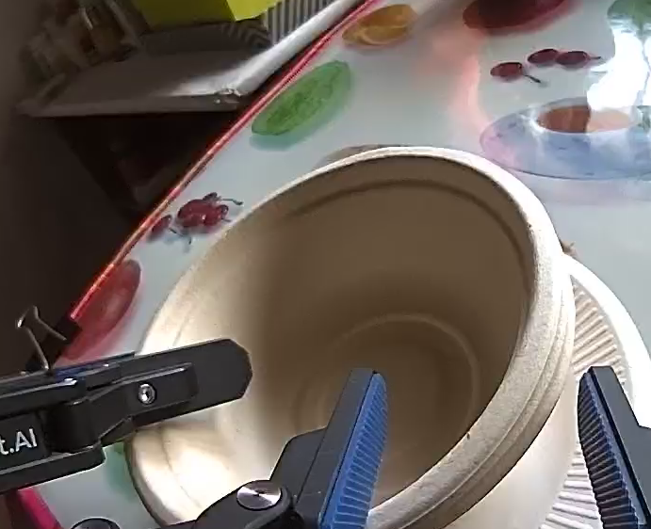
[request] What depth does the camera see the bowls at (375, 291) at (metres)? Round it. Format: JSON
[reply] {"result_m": 0.20}
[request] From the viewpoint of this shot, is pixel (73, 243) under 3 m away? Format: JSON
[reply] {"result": true}
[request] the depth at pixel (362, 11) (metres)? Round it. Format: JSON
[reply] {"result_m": 0.52}
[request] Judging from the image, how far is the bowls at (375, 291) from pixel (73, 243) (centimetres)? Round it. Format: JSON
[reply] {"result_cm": 108}
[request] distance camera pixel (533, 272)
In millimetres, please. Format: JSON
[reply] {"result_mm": 126}
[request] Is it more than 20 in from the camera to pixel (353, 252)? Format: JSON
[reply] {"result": false}
